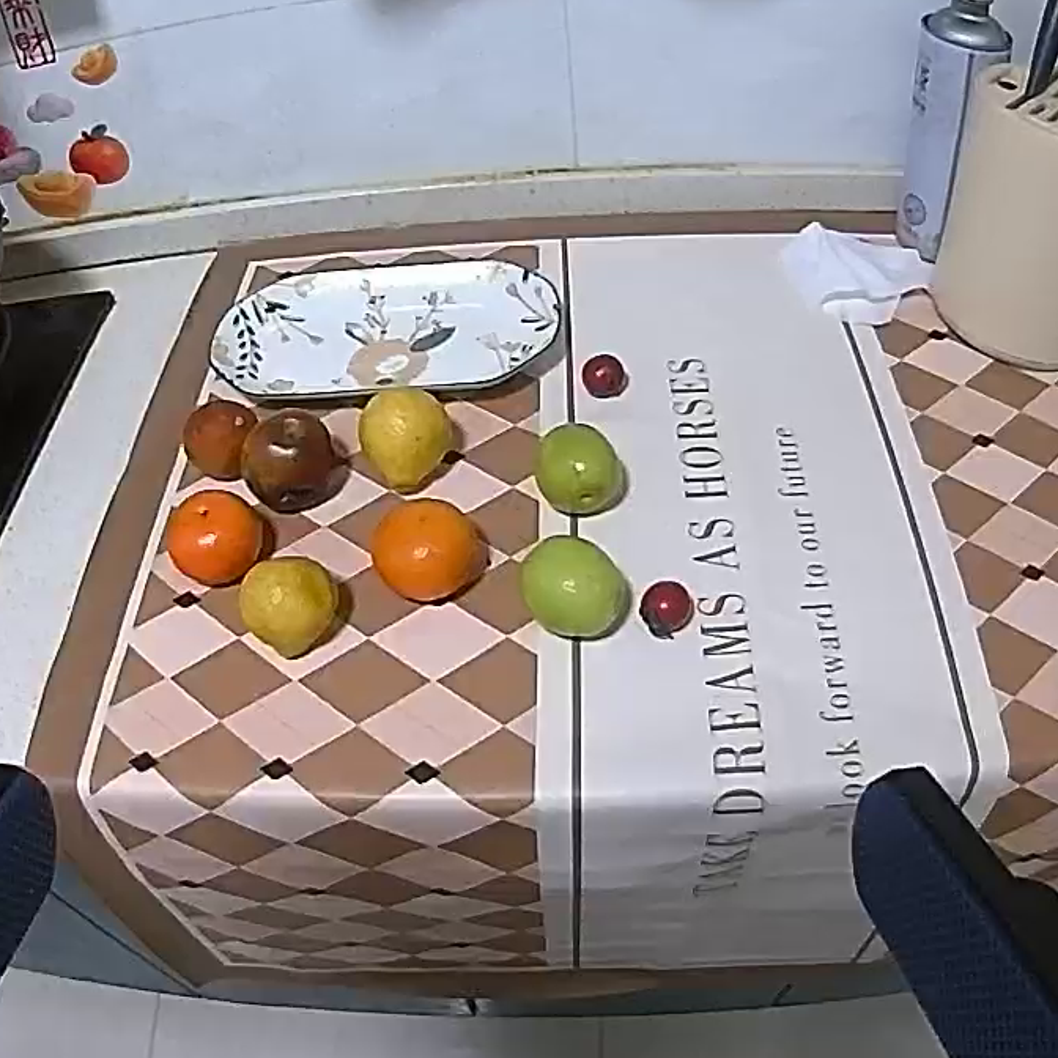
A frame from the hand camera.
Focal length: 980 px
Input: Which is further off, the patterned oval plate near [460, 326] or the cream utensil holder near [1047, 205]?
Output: The patterned oval plate
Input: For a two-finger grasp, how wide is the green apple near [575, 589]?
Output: 6.6 cm
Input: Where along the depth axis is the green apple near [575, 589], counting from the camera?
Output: 54.1 cm
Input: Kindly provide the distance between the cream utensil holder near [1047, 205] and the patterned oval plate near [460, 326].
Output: 45.8 cm
